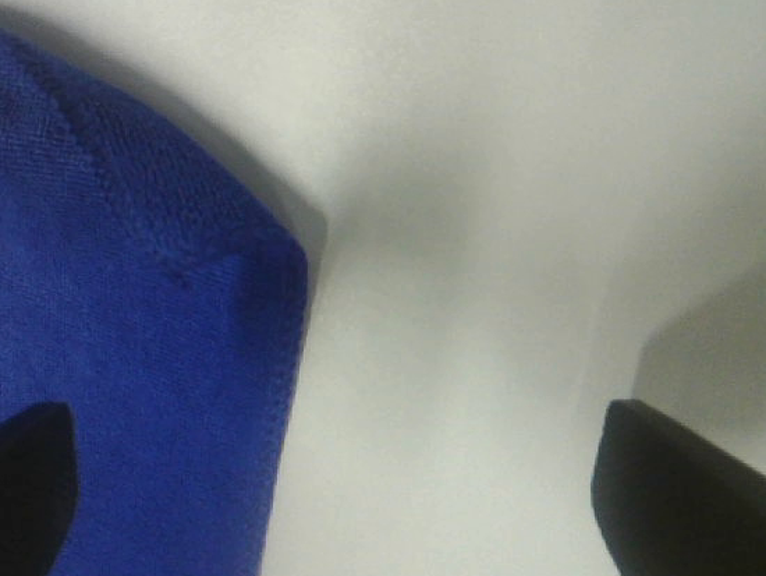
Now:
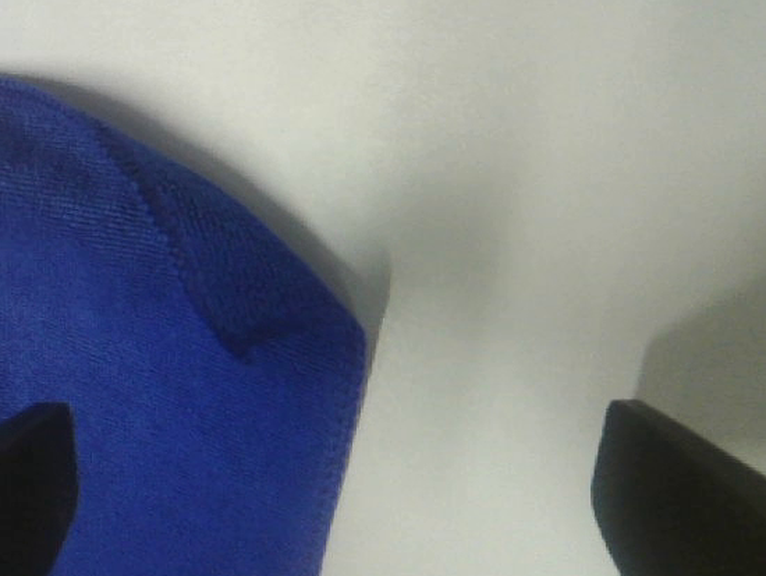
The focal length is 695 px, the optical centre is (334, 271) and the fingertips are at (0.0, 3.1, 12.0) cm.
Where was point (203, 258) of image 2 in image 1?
[131, 179]
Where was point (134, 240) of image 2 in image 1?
[62, 167]
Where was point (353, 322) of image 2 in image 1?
[292, 242]
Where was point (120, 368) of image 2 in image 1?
[59, 306]
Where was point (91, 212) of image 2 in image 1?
[15, 138]
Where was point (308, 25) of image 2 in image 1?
out of view
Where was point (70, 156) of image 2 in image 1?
out of view
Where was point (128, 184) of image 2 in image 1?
[49, 103]
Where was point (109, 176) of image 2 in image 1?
[33, 99]
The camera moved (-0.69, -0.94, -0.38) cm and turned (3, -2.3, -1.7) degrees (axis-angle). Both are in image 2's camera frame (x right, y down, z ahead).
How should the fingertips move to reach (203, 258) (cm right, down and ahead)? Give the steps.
In image 1: (131, 179)
Lens distortion: small
With the camera's turn undone = (131, 179) rotated by (-3, 2.3, 1.7) degrees = (164, 211)
Shift in y = 211 - 258 = -47 px
Pixels from centre = 211 - 271 = -60 px
Depth = (focal length * move down - pixels from centre * move ahead) / shift = (695 * (-0.94) - (-60) * (-0.38)) / (-47) = (-653.3 - 22.8) / (-47) = -676.1 / (-47) = 14.4 cm
Right of the camera = (x - centre x) * depth / focal length = (203 - 334) * 14.4 / 695 = -2.7 cm
Down from the camera = (y - centre y) * depth / focal length = (258 - 271) * 14.4 / 695 = -0.3 cm
From the fingertips = (right, down, depth) - fingertips = (-2.7, -0.3, 14.4) - (0.0, 3.1, 12.0) = (-2.7, -3.4, 2.4) cm
Between the fingers? no
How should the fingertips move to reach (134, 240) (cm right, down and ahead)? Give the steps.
In image 1: (62, 167)
Lens distortion: small
With the camera's turn undone = (62, 167) rotated by (-3, 2.3, 1.7) degrees = (98, 198)
Shift in y = 198 - 240 = -42 px
Pixels from centre = 198 - 271 = -73 px
Depth = (focal length * move down - pixels from centre * move ahead) / shift = (695 * (-0.94) - (-73) * (-0.38)) / (-42) = (-653.3 - 27.74) / (-42) = -681.04 / (-42) = 16.2 cm
Right of the camera = (x - centre x) * depth / focal length = (134 - 334) * 16.2 / 695 = -4.7 cm
Down from the camera = (y - centre y) * depth / focal length = (240 - 271) * 16.2 / 695 = -0.7 cm
From the fingertips = (right, down, depth) - fingertips = (-4.7, -0.7, 16.2) - (0.0, 3.1, 12.0) = (-4.7, -3.8, 4.2) cm
Between the fingers? no
